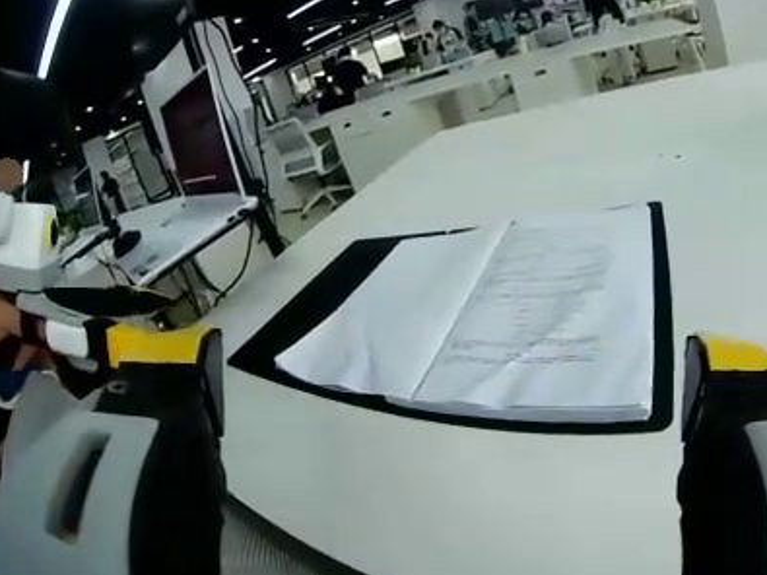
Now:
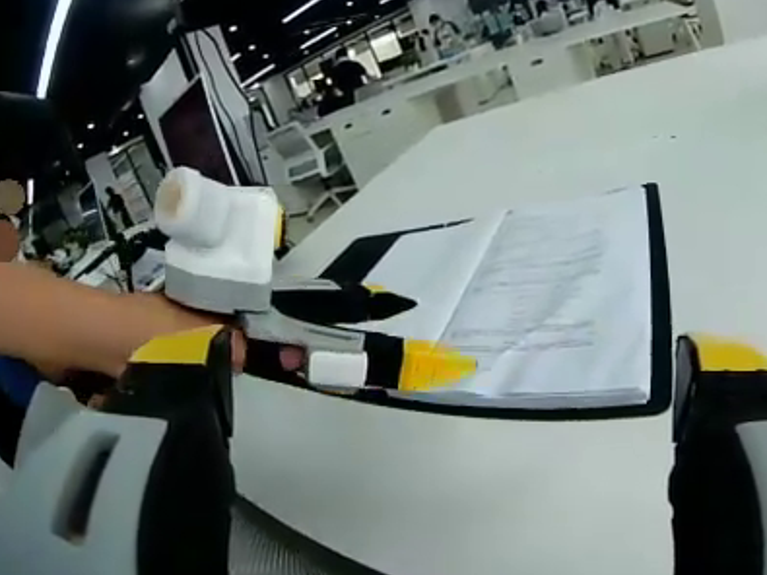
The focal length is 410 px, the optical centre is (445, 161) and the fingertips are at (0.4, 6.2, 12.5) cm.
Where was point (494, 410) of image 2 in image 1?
[496, 422]
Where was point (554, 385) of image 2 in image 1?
[556, 399]
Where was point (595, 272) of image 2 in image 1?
[598, 288]
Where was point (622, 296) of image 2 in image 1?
[625, 312]
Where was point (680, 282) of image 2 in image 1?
[682, 302]
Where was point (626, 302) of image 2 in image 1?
[629, 318]
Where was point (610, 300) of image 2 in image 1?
[614, 316]
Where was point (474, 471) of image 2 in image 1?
[474, 480]
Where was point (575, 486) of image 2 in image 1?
[577, 497]
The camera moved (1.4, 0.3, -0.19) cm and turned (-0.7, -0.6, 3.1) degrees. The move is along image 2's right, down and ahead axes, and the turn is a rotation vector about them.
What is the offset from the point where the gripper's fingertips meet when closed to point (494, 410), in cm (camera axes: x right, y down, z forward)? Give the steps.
In image 1: (496, 422)
Lens distortion: too large to triangulate
Depth ≈ 25.9 cm
Right of the camera ≈ 3.5 cm
Down from the camera ≈ 18.2 cm
Offset = (right, down, depth) - fingertips = (3.5, 18.2, 25.9) - (0.4, 6.2, 12.5) = (3.1, 12.0, 13.4) cm
Between the fingers? no
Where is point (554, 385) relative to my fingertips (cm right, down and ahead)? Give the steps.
In image 1: (556, 399)
Lens distortion: too large to triangulate
Depth ≈ 24.6 cm
Right of the camera ≈ 7.5 cm
Down from the camera ≈ 15.5 cm
Offset = (right, down, depth) - fingertips = (7.5, 15.5, 24.6) - (0.4, 6.2, 12.5) = (7.1, 9.3, 12.1) cm
Between the fingers? no
